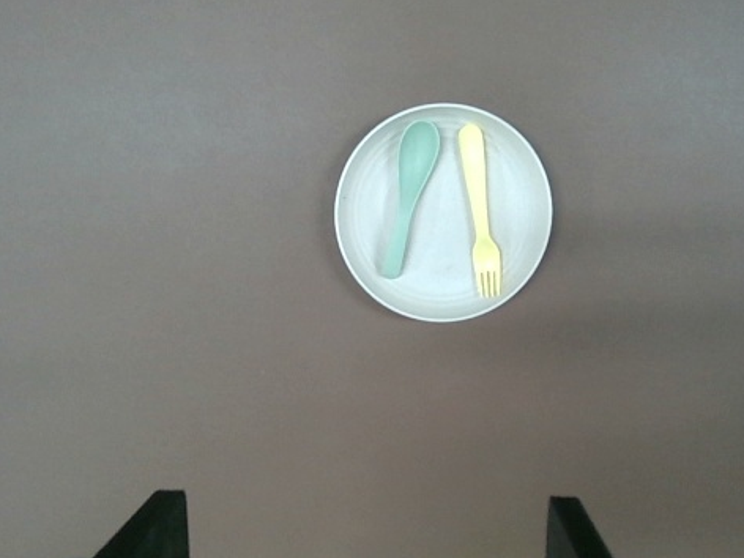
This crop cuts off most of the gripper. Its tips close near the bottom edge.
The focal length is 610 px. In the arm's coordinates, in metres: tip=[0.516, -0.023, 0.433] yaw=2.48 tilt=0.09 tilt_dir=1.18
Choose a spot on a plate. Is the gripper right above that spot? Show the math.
Plate: pixel (435, 286)
Going straight down, the gripper lands at: (385, 287)
Gap right in the image ≈ 0.048 m
Gap up in the image ≈ 0.000 m
Image right, in the arm's axes = (cos(yaw), sin(yaw)) = (cos(2.48), sin(2.48)) = (-0.789, 0.614)
Image up, in the arm's axes = (-sin(yaw), cos(yaw)) = (-0.614, -0.789)
Move = gap right * image right + gap up * image up = 0.048 * (-0.789, 0.614) + 0.000 * (-0.614, -0.789) = (-0.038, 0.029) m
Goal = tip + move = (0.516, -0.023) + (-0.038, 0.029) = (0.478, 0.006) m
Length of the move = sqrt((-0.038)^2 + 0.029^2) = 0.048 m
Lined up (within 0.02 m)? 0.048 >= 0.02, so no
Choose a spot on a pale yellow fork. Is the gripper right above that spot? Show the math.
Pale yellow fork: pixel (487, 265)
Going straight down, the gripper lands at: (385, 287)
Gap right in the image ≈ 0.097 m
Gap up in the image ≈ 0.020 m
Image right, in the arm's axes = (cos(yaw), sin(yaw)) = (cos(2.48), sin(2.48)) = (-0.789, 0.614)
Image up, in the arm's axes = (-sin(yaw), cos(yaw)) = (-0.614, -0.789)
Move = gap right * image right + gap up * image up = 0.097 * (-0.789, 0.614) + 0.020 * (-0.614, -0.789) = (-0.089, 0.044) m
Goal = tip + move = (0.516, -0.023) + (-0.089, 0.044) = (0.427, 0.021) m
Length of the move = sqrt((-0.089)^2 + 0.044^2) = 0.099 m
Lined up (within 0.02 m)? 0.099 >= 0.02, so no
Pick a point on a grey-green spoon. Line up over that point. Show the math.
Grey-green spoon: pixel (421, 139)
Going straight down, the gripper lands at: (385, 287)
Gap right in the image ≈ 0.036 m
Gap up in the image ≈ 0.137 m
Image right, in the arm's axes = (cos(yaw), sin(yaw)) = (cos(2.48), sin(2.48)) = (-0.789, 0.614)
Image up, in the arm's axes = (-sin(yaw), cos(yaw)) = (-0.614, -0.789)
Move = gap right * image right + gap up * image up = 0.036 * (-0.789, 0.614) + 0.137 * (-0.614, -0.789) = (-0.113, -0.086) m
Goal = tip + move = (0.516, -0.023) + (-0.113, -0.086) = (0.403, -0.109) m
Length of the move = sqrt((-0.113)^2 + (-0.086)^2) = 0.142 m
Lined up to begin with (within 0.02 m)? 0.142 >= 0.02, so no
